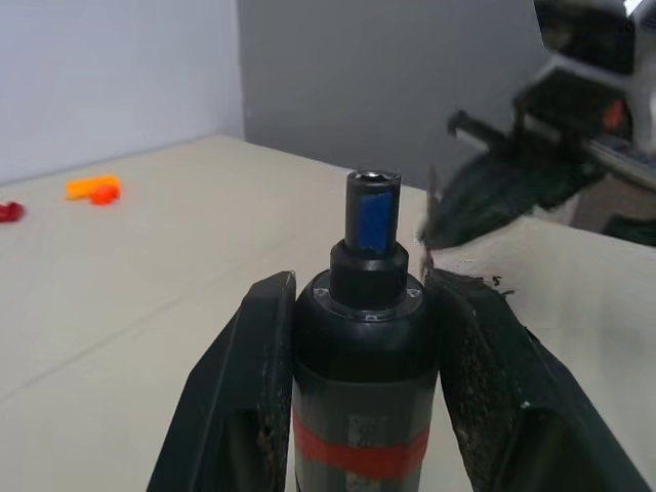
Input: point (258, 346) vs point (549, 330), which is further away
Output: Point (549, 330).
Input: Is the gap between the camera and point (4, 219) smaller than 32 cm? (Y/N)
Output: N.
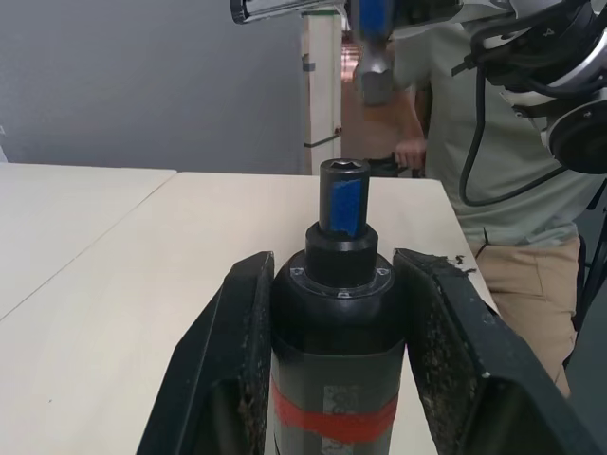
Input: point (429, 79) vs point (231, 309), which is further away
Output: Point (429, 79).
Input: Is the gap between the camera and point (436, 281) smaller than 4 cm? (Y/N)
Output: N.
